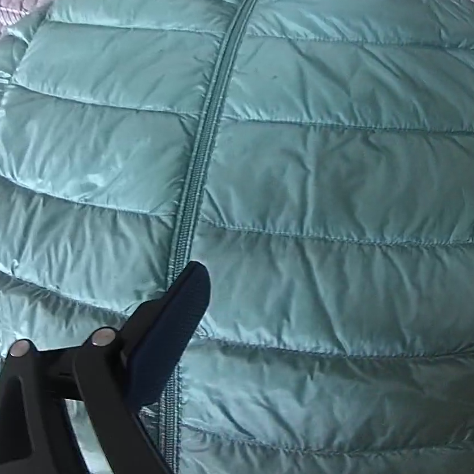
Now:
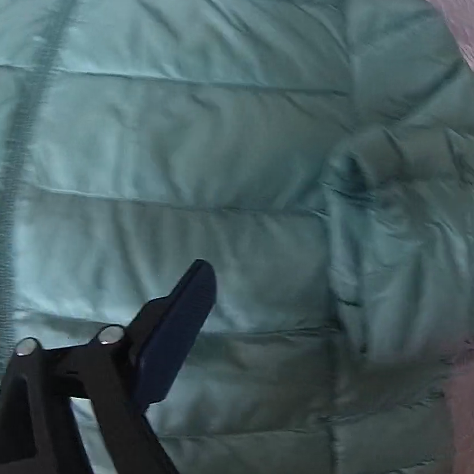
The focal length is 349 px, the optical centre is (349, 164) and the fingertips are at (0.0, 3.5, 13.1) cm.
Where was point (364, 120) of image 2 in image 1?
out of view
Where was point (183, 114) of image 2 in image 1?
[360, 157]
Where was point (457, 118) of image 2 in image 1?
out of view
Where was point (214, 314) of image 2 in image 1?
[393, 339]
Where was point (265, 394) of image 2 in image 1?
[431, 412]
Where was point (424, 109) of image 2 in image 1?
out of view
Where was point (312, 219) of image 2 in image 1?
out of view
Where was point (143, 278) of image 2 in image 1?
[327, 307]
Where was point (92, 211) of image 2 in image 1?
[276, 247]
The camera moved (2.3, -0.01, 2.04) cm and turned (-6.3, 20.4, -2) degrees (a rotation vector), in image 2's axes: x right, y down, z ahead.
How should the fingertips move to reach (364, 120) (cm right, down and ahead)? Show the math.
Match in image 1: out of view, so can't triangulate
Estimated depth ≈ 21.1 cm
Right of the camera = (x - centre x) * depth / focal length = (364 - 349) * 21.1 / 349 = 0.9 cm
Down from the camera = (y - centre y) * depth / focal length = (120 - 164) * 21.1 / 349 = -2.7 cm
Offset = (right, down, depth) - fingertips = (0.9, -2.7, 21.1) - (0.0, 3.5, 13.1) = (0.9, -6.2, 8.0) cm
Between the fingers? no
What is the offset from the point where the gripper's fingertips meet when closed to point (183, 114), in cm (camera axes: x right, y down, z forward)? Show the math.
Match in image 1: (360, 157)
Lens distortion: too large to triangulate
Estimated depth ≈ 15.8 cm
Right of the camera ≈ -8.2 cm
Down from the camera ≈ -2.5 cm
Offset = (right, down, depth) - fingertips = (-8.2, -2.5, 15.8) - (0.0, 3.5, 13.1) = (-8.2, -6.0, 2.7) cm
Between the fingers? no
